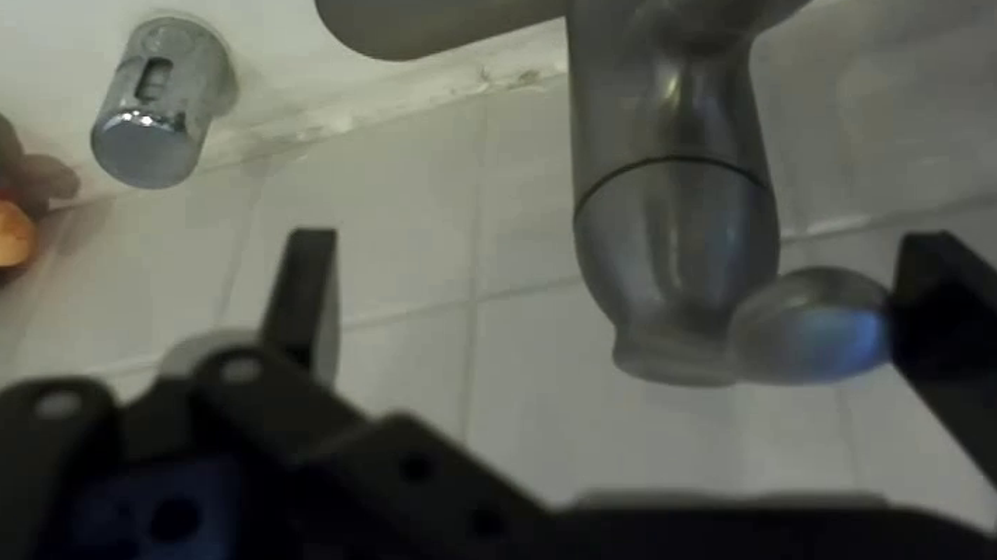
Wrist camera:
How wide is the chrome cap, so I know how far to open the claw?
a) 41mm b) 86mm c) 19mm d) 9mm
a

